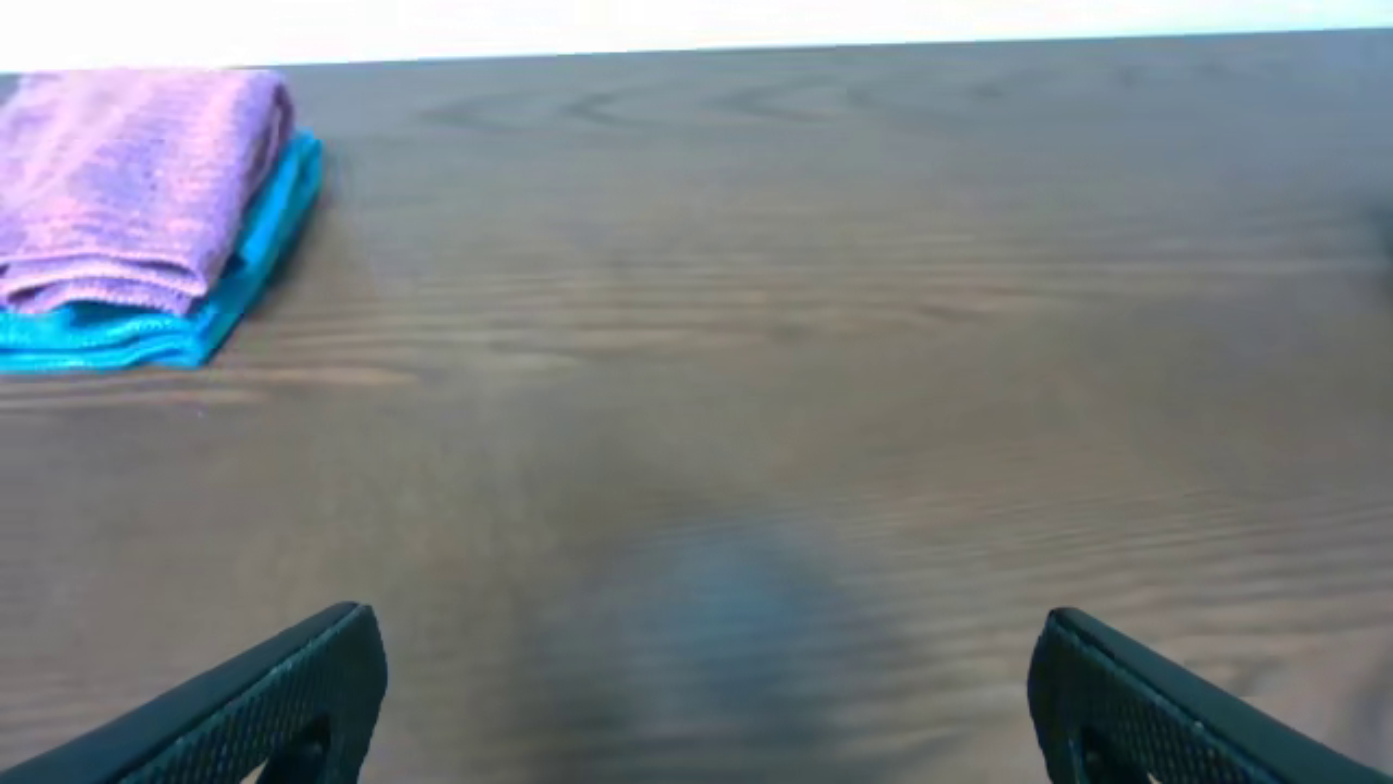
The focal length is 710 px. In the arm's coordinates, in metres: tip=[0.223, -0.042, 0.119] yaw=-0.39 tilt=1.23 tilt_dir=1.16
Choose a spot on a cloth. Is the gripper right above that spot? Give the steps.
Cloth: pixel (138, 149)
Spot straight below the gripper: below the picture
Gap right in the picture ≈ -0.245 m
Gap up in the picture ≈ 0.248 m
Picture right, in the arm's axes = (cos(yaw), sin(yaw)) = (cos(-0.39), sin(-0.39)) = (0.925, -0.380)
Picture up, in the arm's axes = (-sin(yaw), cos(yaw)) = (0.380, 0.925)
Move = gap right × picture right + gap up × picture up = -0.245 × (0.925, -0.380) + 0.248 × (0.380, 0.925) = (-0.132, 0.323) m
Target = tip + move = (0.223, -0.042) + (-0.132, 0.323) = (0.091, 0.281) m
Distance to move = √((-0.132)² + 0.323²) = 0.349 m
Lined up (within 0.02 m)? 0.349 ≥ 0.02, so no
